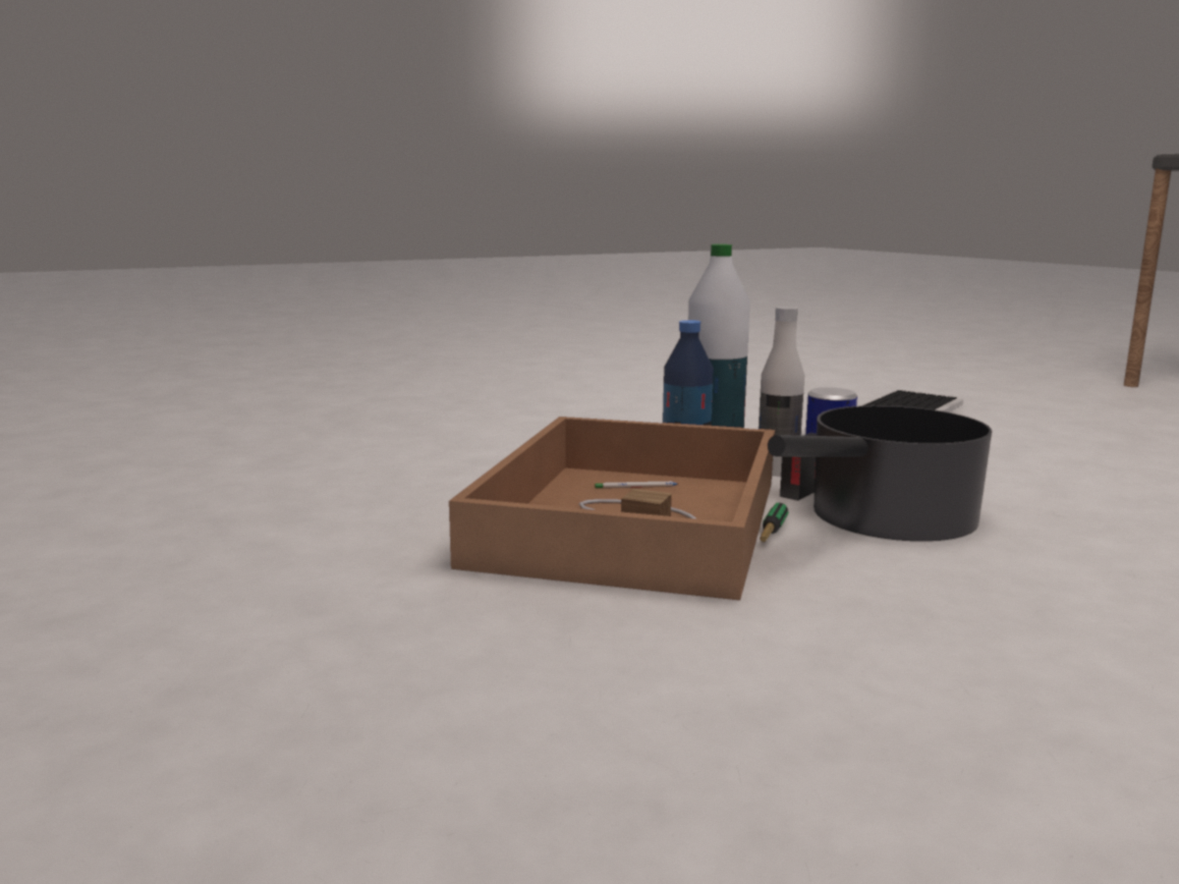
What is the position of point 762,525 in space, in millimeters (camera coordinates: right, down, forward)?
(200, 97, 1104)

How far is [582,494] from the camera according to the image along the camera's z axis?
123.7 centimetres

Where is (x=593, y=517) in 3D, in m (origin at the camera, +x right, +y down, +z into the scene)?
(0.004, 0.074, 0.941)

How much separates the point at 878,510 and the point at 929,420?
8.05 inches

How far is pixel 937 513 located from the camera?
3.529ft

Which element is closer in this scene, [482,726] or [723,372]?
[482,726]

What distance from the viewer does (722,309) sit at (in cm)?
133.2

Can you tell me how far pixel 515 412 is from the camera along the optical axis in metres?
1.716

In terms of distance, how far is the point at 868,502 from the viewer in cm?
109.1

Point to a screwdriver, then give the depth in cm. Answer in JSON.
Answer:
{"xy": [773, 520], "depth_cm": 109.7}

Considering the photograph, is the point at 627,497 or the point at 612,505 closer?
the point at 627,497

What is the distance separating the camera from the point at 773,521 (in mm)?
1096

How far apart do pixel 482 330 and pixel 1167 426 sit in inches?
67.81

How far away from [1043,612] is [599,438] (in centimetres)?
62.0

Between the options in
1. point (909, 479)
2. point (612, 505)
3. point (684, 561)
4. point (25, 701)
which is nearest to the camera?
point (25, 701)

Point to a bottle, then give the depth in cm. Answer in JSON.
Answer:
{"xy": [782, 382], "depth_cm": 129.8}

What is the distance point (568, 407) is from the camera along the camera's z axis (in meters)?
1.758

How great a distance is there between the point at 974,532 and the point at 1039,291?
128.37 inches

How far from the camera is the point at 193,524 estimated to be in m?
1.128
